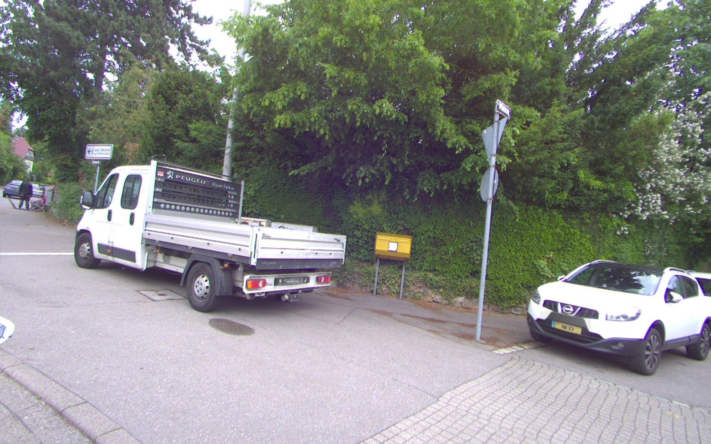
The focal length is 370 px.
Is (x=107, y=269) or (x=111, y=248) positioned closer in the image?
(x=111, y=248)

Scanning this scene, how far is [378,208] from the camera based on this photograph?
9.02 m

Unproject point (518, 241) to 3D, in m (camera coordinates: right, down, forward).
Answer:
(3.93, 0.22, 8.87)

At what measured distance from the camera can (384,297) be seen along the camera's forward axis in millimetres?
8902

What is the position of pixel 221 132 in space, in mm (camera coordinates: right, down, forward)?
(-3868, -2731, 10391)

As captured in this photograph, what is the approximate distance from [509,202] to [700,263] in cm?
1201

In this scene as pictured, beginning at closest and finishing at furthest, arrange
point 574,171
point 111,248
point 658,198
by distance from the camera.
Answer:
point 111,248 < point 574,171 < point 658,198

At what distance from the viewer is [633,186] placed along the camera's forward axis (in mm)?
9249

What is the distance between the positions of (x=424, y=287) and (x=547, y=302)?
343 centimetres

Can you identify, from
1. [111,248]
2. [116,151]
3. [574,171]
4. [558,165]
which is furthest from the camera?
[116,151]

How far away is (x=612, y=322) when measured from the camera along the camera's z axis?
17.3 feet

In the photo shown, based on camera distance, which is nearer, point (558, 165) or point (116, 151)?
point (558, 165)

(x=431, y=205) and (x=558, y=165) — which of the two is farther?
(x=431, y=205)

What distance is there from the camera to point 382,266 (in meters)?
9.11

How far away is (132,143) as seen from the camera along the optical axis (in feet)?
43.9

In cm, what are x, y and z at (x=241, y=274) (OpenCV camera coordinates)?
(-171, 61, 542)

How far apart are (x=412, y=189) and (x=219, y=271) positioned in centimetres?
511

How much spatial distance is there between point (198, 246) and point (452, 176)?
5243mm

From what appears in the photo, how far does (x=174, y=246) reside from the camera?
5.88 meters

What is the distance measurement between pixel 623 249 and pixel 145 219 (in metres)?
11.4

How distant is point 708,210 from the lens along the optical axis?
10.7m

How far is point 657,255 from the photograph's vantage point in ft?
35.0

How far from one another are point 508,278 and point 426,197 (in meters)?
2.77
